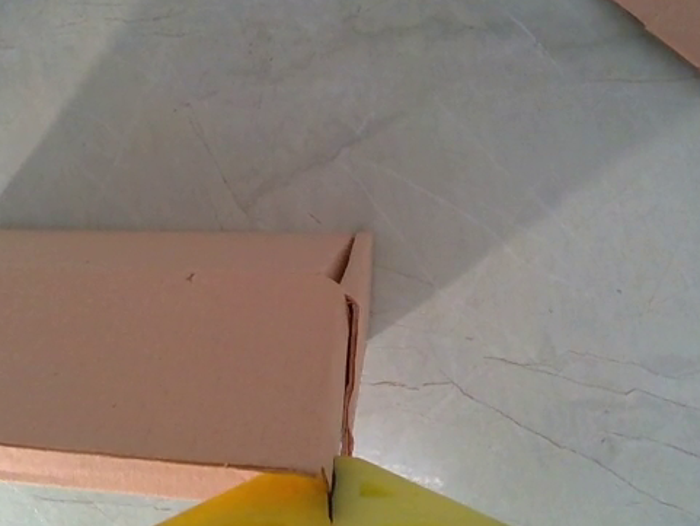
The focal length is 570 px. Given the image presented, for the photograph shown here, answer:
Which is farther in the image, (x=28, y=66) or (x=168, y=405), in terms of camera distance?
(x=28, y=66)

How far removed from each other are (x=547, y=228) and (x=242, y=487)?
149 millimetres

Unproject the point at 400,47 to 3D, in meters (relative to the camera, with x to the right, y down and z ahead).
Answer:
(0.017, -0.071, 0.191)

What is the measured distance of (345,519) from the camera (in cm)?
6.9

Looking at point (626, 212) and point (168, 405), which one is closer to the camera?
point (168, 405)

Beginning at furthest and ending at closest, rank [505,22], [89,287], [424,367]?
1. [424,367]
2. [505,22]
3. [89,287]

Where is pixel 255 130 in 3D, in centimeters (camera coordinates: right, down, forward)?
(-3.3, -4.6, 20.0)

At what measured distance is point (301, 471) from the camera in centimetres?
7.5

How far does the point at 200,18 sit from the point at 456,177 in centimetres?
10.3

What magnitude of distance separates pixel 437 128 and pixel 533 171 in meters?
0.035

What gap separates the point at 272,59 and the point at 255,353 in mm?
136

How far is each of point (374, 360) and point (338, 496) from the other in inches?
5.23

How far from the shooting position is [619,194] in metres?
0.192

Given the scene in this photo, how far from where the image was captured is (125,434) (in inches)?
3.12

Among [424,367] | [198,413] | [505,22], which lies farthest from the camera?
[424,367]

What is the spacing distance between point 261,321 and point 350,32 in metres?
0.130

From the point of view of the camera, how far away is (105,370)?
0.289 ft

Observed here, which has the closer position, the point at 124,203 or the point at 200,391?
the point at 200,391

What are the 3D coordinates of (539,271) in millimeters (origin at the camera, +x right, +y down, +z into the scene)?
(64, 3, 198)

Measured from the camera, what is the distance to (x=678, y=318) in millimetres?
196

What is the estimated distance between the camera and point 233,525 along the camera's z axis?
6.9cm

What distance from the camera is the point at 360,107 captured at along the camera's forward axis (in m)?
0.195

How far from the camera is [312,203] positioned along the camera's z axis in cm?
20.2
